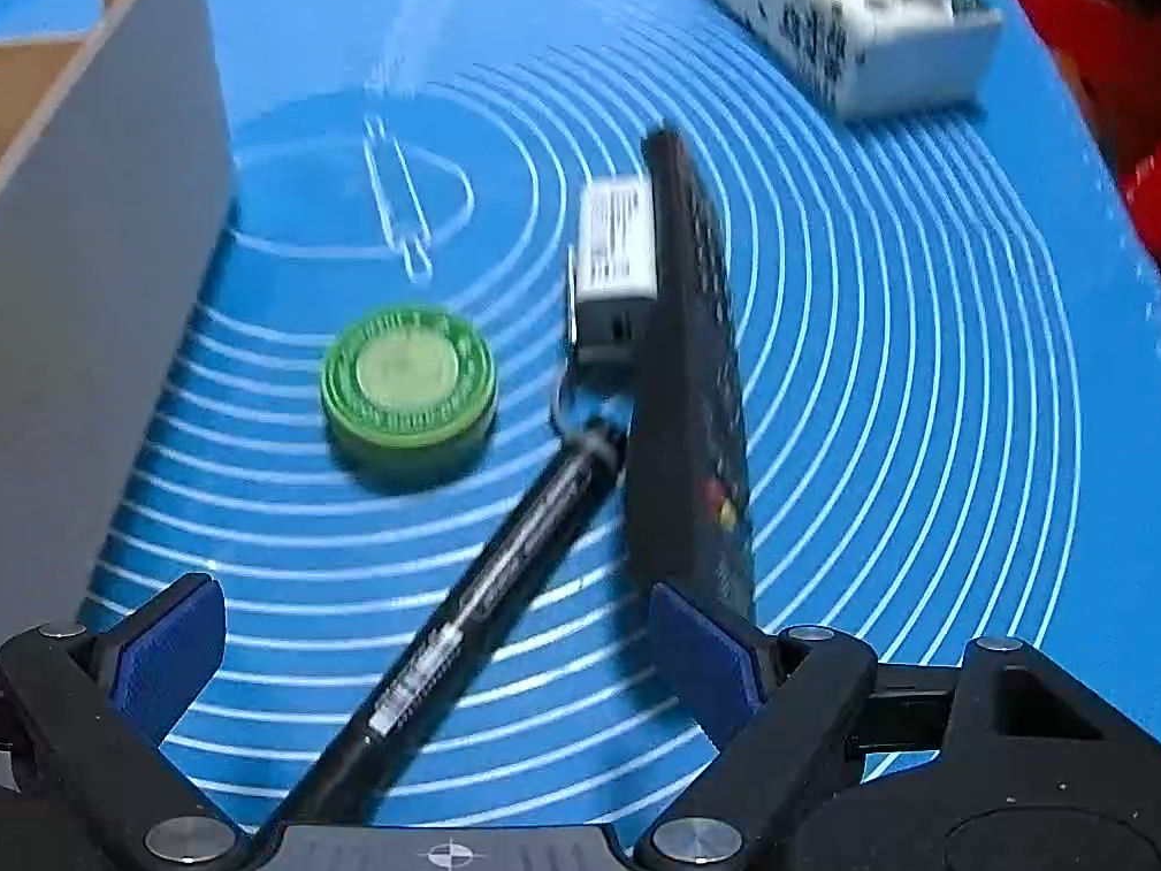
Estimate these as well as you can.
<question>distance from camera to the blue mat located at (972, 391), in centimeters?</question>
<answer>24.8</answer>
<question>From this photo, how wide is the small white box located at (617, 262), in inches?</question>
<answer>0.9</answer>
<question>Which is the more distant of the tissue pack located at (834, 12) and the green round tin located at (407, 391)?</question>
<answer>tissue pack</answer>
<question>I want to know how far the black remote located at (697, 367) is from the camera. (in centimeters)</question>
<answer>20.9</answer>
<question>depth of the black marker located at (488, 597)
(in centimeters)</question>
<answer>20.3</answer>
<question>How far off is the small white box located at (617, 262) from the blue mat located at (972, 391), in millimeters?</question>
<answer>131</answer>
